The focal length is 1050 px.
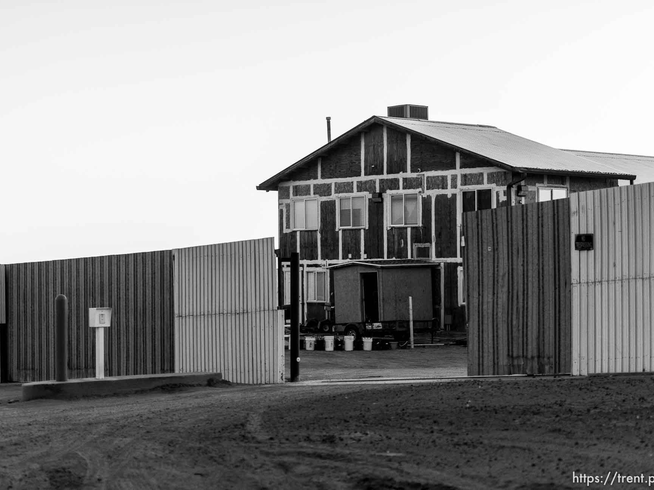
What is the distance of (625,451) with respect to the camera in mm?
8429

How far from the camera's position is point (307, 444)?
31.6ft

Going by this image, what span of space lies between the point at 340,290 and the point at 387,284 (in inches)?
84.5

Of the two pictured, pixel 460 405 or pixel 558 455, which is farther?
pixel 460 405

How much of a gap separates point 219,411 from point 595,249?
5.49 metres

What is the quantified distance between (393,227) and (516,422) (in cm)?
2863

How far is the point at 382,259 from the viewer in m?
38.8

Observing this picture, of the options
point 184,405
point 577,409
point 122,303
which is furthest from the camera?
point 122,303

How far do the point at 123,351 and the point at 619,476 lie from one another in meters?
13.6

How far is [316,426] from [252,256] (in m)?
7.41

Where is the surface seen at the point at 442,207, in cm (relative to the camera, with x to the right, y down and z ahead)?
(409, -132, 3734)

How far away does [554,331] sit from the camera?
1472 centimetres

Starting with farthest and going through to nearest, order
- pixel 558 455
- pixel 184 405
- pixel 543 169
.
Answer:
pixel 543 169
pixel 184 405
pixel 558 455

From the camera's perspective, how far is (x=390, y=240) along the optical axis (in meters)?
38.7

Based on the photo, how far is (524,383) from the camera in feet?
42.6

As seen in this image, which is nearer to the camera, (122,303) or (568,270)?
(568,270)

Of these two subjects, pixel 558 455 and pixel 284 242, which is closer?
pixel 558 455

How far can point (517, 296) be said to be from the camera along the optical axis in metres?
15.4

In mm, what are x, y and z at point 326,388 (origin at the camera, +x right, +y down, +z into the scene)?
(-5, 2082, 15227)

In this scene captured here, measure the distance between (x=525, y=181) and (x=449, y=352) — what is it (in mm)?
6950

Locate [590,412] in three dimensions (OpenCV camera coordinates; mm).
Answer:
(2552, 1619, 10203)

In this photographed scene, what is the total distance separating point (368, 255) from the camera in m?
39.2

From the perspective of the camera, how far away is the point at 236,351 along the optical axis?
1796 centimetres
